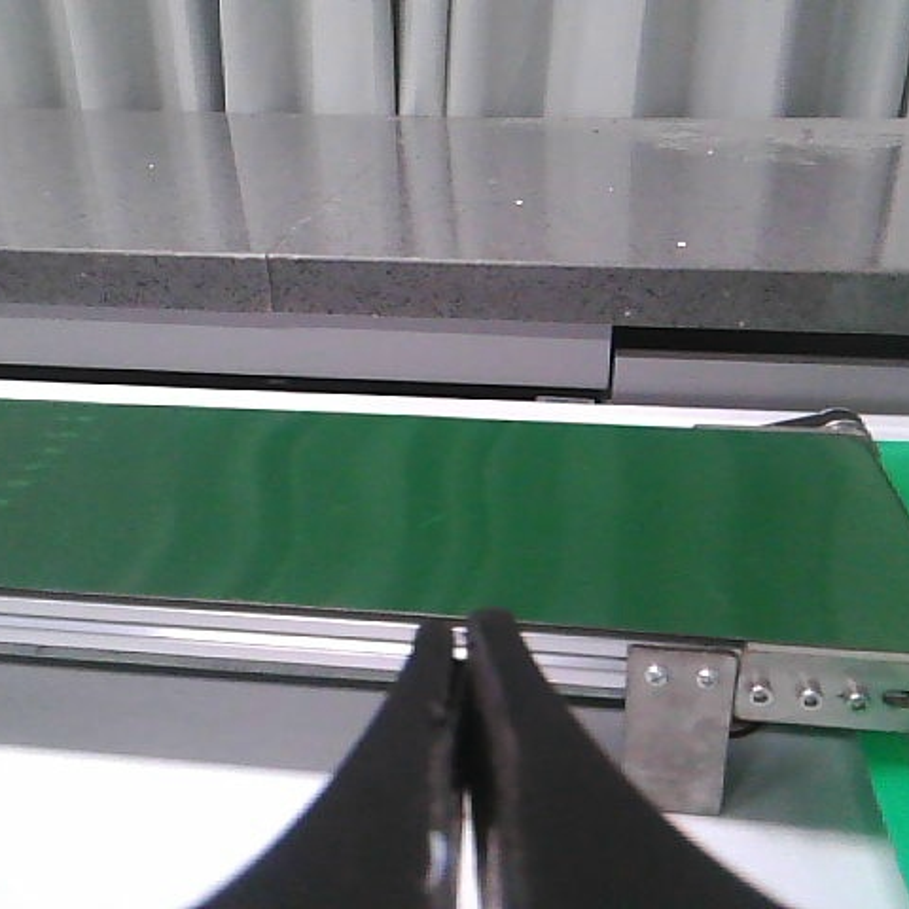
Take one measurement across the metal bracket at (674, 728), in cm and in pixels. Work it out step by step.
Actual size ≈ 3.3 cm
Endpoints: (624, 724), (728, 733)
Apparent size = √((728 − 624)² + (733 − 724)²) = 104 px
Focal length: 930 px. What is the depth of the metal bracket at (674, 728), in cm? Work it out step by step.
Distance from the camera = focal length × actual size / apparent size = 930 × 3.3 / 104 = 29.5 cm
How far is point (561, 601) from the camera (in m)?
0.312
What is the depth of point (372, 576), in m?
0.325
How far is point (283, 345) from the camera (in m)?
0.625
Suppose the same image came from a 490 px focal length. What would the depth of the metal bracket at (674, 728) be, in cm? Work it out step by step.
Distance from the camera = focal length × actual size / apparent size = 490 × 3.3 / 104 = 15.5 cm
